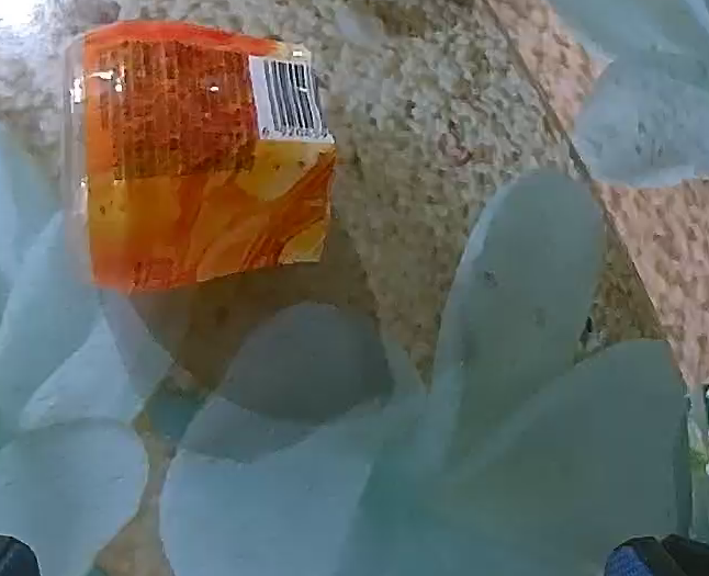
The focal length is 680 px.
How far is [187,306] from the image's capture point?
183 mm

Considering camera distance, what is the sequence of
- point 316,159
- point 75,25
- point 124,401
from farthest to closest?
point 75,25
point 124,401
point 316,159

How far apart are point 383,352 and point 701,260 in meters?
0.128

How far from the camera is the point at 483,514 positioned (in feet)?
0.616

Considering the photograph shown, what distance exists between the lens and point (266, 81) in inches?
5.54

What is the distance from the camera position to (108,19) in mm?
198

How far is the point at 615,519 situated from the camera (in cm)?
19.6

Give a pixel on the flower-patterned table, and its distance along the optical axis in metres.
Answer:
(457, 237), 0.205 metres

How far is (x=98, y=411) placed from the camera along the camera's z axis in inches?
6.76

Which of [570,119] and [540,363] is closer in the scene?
[540,363]

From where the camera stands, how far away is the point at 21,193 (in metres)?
0.180

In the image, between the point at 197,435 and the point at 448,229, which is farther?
the point at 448,229

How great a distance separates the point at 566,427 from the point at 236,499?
0.336ft

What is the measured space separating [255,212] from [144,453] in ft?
0.247

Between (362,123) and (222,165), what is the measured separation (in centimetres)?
8.4

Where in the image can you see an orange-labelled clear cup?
(199, 155)

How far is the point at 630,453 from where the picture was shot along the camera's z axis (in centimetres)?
20.2

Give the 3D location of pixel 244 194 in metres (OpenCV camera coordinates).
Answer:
(-0.023, -0.020, 0.141)

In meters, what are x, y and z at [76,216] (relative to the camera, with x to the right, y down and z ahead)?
(-0.057, -0.016, 0.131)
